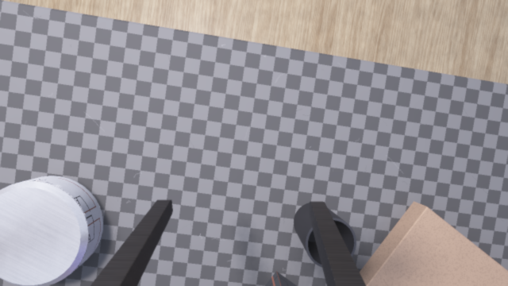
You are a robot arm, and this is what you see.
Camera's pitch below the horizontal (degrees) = 85
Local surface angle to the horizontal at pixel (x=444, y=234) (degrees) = 0
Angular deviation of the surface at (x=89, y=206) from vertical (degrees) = 0
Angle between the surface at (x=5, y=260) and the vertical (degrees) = 90
